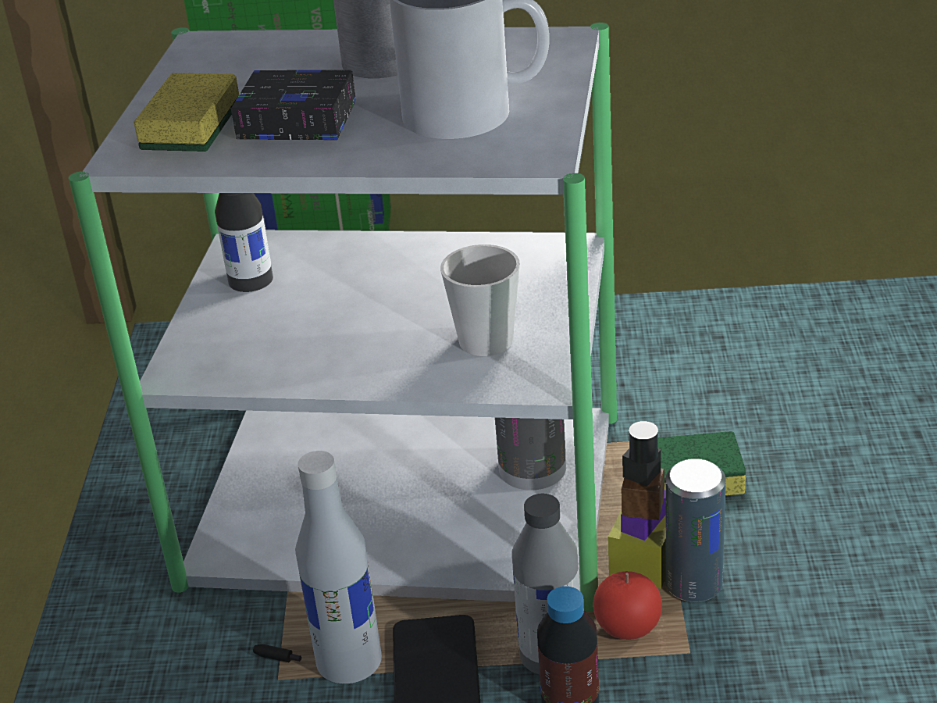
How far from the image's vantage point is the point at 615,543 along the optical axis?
143.5cm

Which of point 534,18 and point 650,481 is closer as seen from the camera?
point 534,18

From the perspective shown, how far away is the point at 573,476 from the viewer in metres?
1.565

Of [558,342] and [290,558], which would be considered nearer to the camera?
[558,342]

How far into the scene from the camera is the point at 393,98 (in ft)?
4.296

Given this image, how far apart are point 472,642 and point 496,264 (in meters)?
0.342

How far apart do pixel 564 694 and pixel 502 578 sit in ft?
0.573

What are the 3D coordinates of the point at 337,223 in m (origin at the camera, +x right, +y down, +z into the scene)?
(-0.313, -0.306, 3.691)

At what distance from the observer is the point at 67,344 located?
3528 millimetres

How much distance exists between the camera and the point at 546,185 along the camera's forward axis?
1.181 m

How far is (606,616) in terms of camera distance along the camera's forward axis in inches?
53.93

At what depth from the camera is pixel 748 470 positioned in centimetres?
157.6

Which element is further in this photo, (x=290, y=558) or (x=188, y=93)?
(x=290, y=558)

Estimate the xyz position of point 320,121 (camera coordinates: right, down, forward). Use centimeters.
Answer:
(-12.0, -18.6, 124.6)

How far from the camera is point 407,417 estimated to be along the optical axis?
1.665 metres

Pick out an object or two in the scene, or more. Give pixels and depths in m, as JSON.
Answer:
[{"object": "mug", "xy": [457, 63], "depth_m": 1.204}, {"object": "cup", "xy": [484, 304], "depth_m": 1.329}]

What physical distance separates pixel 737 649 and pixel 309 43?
2.207 ft

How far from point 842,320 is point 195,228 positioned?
243.2cm
